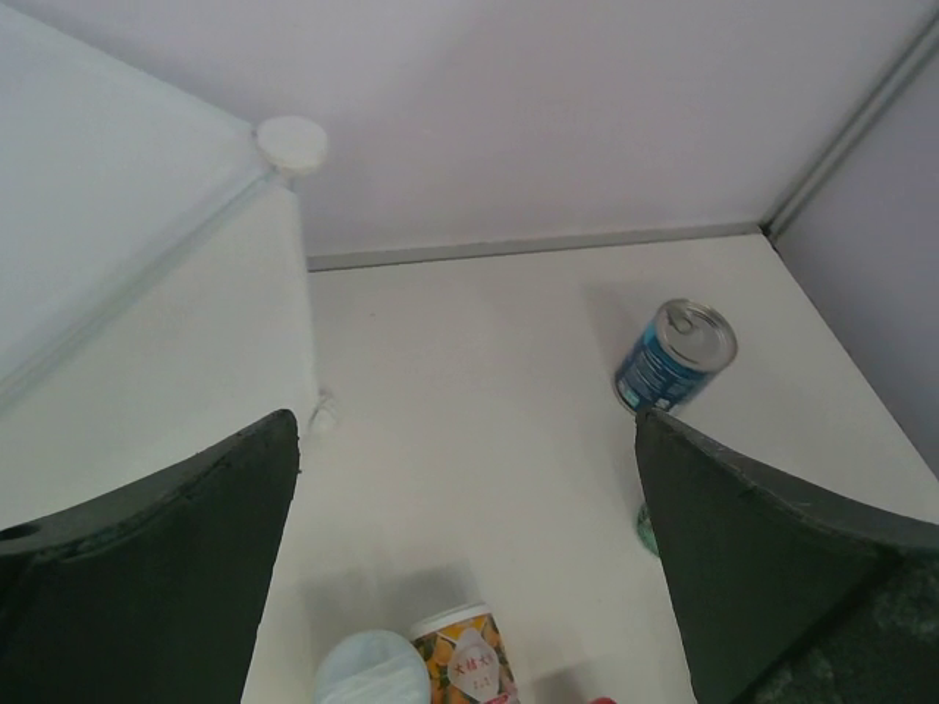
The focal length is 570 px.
- From the camera's view, does putting your hand on the right side of the tall can at 685,345 and pushing move the tall can at 685,345 toward the pale-lidded can at 461,649?
- yes
- Which side of the tall can at 685,345, left or right in the camera view, faces away from the pale-lidded can at 461,649?
- right
- Ranking the objects by how close they appear to the image's bottom edge, closest first, does the tall can at 685,345 rank above the pale-lidded can at 461,649?
- no
